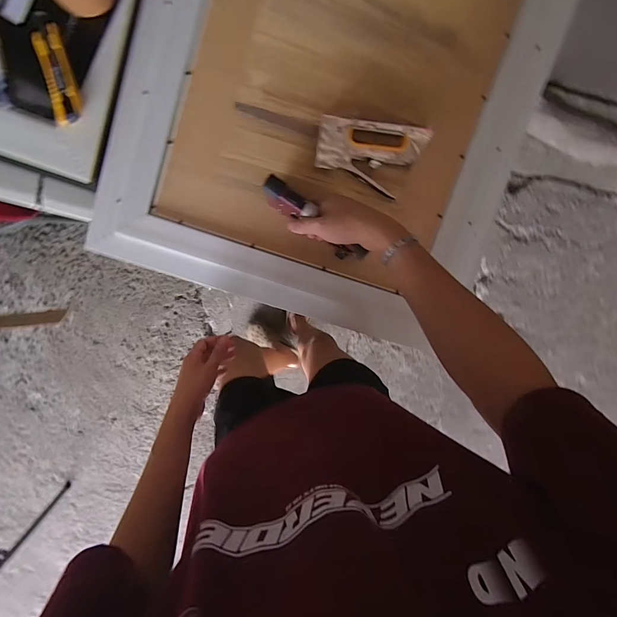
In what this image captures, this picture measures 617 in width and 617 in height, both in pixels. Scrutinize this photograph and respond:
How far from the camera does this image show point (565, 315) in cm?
149.6

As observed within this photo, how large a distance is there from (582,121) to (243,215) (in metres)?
1.484

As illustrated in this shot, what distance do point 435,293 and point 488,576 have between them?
0.245 m

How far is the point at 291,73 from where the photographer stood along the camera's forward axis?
524 mm

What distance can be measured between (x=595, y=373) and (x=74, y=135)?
2.010 m

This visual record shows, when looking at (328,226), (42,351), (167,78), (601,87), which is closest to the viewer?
(328,226)

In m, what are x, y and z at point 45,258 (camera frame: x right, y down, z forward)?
(-0.976, -0.189, 1.215)

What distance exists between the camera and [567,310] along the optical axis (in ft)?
4.882

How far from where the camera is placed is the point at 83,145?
0.490 m

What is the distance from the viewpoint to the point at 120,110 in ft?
1.625

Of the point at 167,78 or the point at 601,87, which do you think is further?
the point at 601,87

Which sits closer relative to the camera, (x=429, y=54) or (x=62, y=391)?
(x=429, y=54)

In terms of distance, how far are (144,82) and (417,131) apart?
42.4 centimetres

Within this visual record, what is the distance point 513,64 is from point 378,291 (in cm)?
41.2

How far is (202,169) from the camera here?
52.6cm

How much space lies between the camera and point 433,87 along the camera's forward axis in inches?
21.21

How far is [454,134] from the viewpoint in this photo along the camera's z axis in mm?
556

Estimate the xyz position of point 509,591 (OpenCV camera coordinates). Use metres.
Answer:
(0.117, 0.165, 0.211)

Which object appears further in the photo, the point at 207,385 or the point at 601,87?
the point at 601,87

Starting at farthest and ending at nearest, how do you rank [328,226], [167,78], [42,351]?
1. [42,351]
2. [167,78]
3. [328,226]

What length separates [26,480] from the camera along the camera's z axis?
54.47 inches

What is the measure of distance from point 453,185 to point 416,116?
0.418ft

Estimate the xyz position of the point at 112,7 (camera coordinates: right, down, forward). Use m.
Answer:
(-0.282, -0.432, 0.462)
